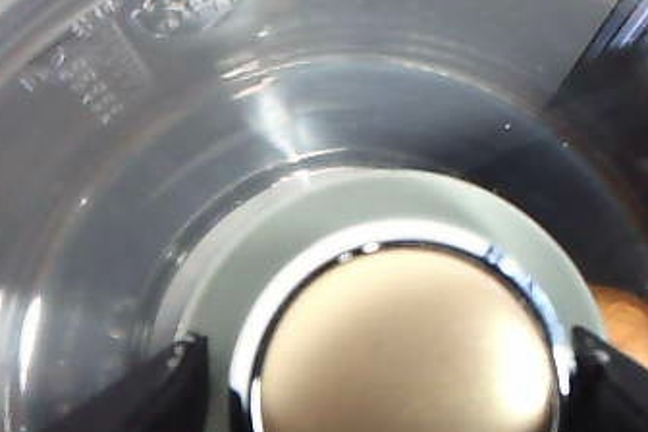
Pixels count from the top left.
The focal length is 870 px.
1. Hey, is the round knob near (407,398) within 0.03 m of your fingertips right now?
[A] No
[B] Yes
B
